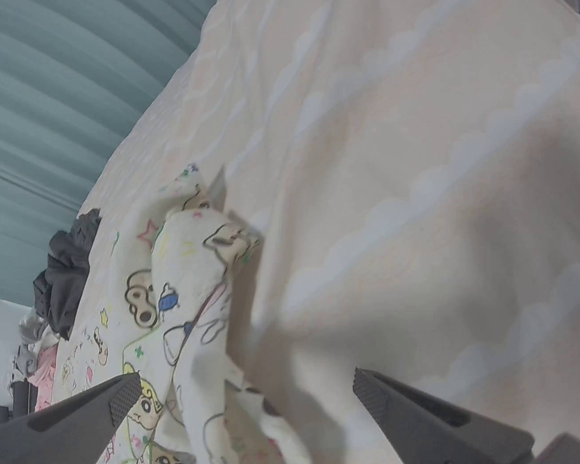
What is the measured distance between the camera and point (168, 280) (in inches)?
4.75

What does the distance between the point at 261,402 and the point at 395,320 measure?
0.235ft

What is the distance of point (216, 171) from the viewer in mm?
225

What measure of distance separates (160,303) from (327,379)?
0.341 ft

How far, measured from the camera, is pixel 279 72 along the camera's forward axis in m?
0.170

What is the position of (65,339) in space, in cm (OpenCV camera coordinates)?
(-56.3, 26.3, 36.4)

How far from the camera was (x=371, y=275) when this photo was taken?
108 millimetres

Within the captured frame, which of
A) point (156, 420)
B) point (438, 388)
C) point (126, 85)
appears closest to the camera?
point (438, 388)

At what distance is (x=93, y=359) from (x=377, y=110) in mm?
429

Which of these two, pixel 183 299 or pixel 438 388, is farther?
pixel 183 299

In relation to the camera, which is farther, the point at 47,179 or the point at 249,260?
the point at 47,179

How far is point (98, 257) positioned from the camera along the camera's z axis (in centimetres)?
39.4

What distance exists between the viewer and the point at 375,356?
0.305ft

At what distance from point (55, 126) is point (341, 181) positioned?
1608mm

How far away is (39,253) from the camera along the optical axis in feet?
3.858

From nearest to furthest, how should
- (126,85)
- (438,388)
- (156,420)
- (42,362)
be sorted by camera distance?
(438,388)
(156,420)
(42,362)
(126,85)

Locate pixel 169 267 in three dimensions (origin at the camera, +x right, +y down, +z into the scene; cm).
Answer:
(-7.2, 2.0, 12.4)

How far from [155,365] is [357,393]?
11.3cm

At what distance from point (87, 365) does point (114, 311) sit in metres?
0.269

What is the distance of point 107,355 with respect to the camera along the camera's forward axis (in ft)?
0.664

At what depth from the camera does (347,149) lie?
5.15 inches

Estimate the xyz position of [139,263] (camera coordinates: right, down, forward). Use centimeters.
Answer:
(-9.9, 1.9, 13.0)

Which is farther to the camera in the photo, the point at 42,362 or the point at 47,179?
the point at 47,179
